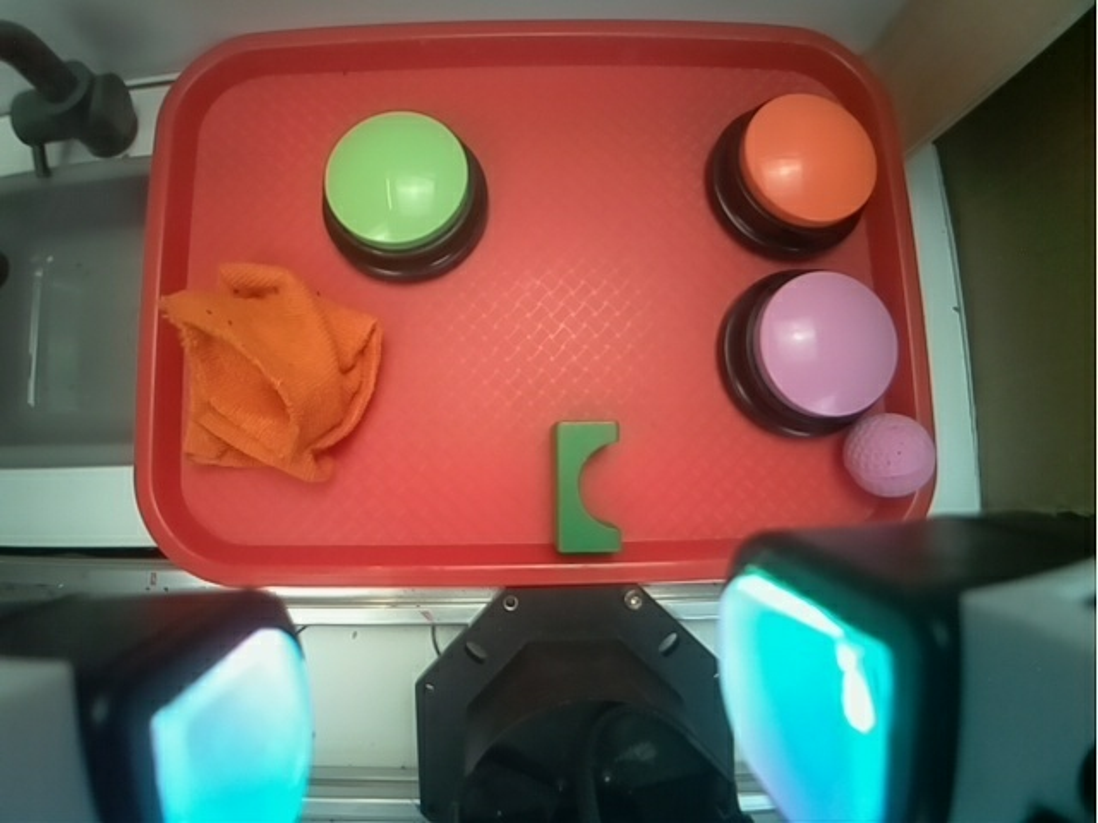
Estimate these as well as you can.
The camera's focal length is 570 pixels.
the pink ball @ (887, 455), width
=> 42mm
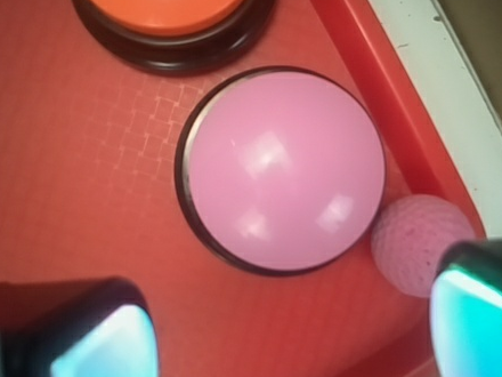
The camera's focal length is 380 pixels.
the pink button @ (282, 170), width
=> 73mm
